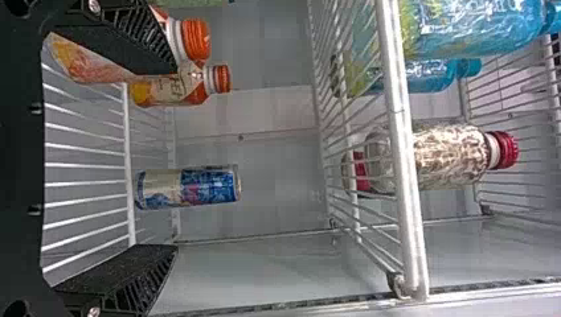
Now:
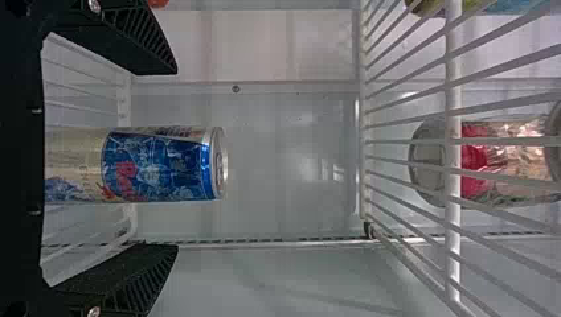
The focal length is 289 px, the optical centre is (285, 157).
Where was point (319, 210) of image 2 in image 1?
[300, 213]
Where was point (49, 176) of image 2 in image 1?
[155, 193]
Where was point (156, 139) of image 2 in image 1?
[206, 172]
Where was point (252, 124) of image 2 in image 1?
[252, 160]
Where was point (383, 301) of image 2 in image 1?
[329, 252]
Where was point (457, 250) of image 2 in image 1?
[357, 216]
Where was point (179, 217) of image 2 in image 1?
[208, 223]
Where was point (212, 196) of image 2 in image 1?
[234, 198]
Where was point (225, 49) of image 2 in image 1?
[233, 114]
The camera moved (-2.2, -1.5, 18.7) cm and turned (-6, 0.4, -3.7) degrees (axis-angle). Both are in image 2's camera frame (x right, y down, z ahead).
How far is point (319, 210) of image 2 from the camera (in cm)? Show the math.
Match in image 1: (300, 213)
Lens distortion: small
Without the rotation = (300, 213) rotated by (6, -0.4, 3.7) degrees = (295, 183)
Shift in y = 183 − 210 = -27 px
Pixels from centre = 183 − 157 = 26 px
Depth = (focal length × move down − pixels from centre × move ahead) / shift = (289 × (-1.5) − 26 × 18.7) / (-27) = (-433.5 − 486.2) / (-27) = -919.7 / (-27) = 34.1 cm
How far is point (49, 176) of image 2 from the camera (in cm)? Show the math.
Match in image 1: (155, 193)
Lens distortion: small
Without the rotation = (155, 193) rotated by (6, -0.4, 3.7) degrees = (152, 154)
Shift in x = 152 − 49 = 103 px
Pixels from centre = 152 − 285 = -133 px
Depth = (focal length × move right − pixels from centre × move ahead) / shift = (289 × (-2.2) − (-133) × 18.7) / 103 = (-635.8 − (-2487.1)) / 103 = 1851.3 / 103 = 18.0 cm
